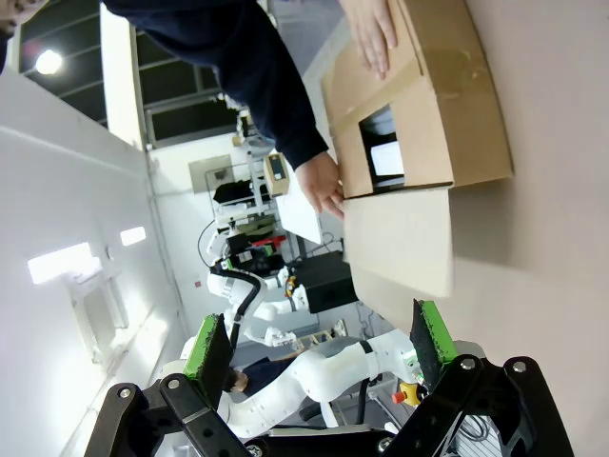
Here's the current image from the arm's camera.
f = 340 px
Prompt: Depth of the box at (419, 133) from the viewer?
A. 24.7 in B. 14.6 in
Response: B. 14.6 in

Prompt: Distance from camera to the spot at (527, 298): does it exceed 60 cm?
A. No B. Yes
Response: A. No

